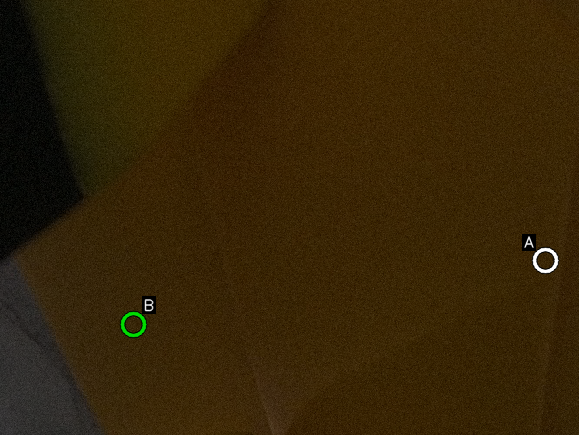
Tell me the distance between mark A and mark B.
65 millimetres

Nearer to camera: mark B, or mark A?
mark A

